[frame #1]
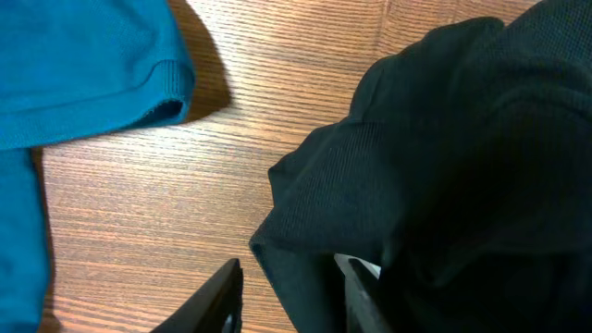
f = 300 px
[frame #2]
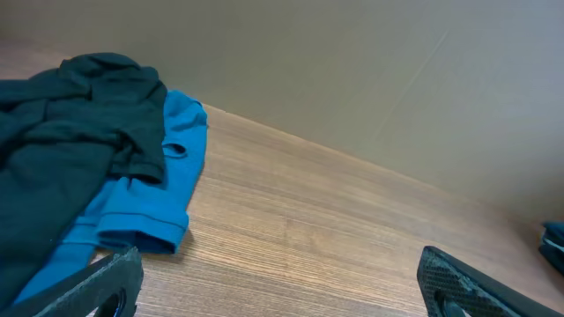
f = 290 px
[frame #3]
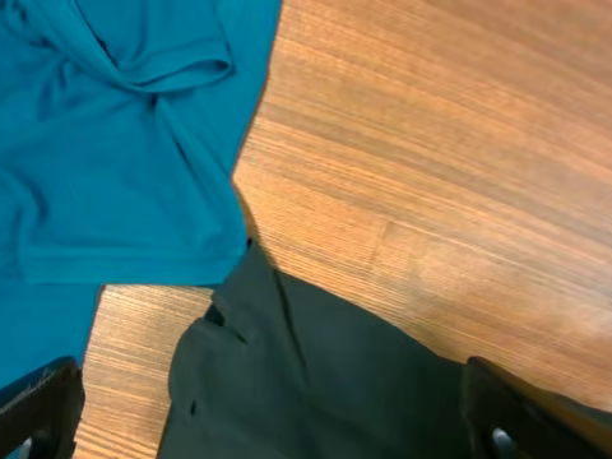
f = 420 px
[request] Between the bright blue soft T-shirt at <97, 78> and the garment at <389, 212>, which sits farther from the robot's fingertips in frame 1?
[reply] the bright blue soft T-shirt
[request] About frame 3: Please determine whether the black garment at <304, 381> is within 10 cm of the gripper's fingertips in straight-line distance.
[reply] no
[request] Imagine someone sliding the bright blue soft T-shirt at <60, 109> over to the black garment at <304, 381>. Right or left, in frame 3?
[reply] right
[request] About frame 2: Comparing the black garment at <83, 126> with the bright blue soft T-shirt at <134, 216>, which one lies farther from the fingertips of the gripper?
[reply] the black garment
